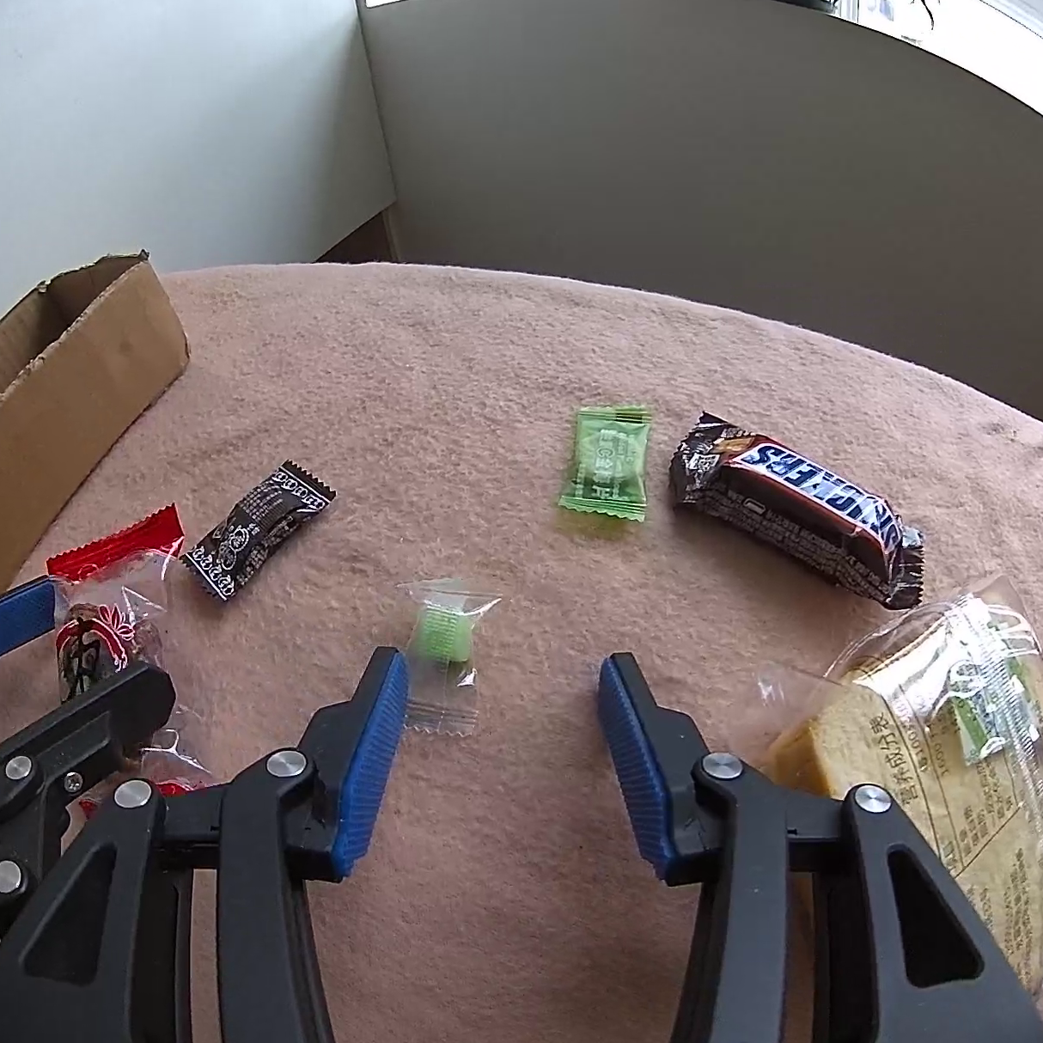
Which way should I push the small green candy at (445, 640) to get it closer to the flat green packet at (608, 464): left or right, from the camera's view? right
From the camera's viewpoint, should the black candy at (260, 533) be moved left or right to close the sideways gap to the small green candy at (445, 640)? right
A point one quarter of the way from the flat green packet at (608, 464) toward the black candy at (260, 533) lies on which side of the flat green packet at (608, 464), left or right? left
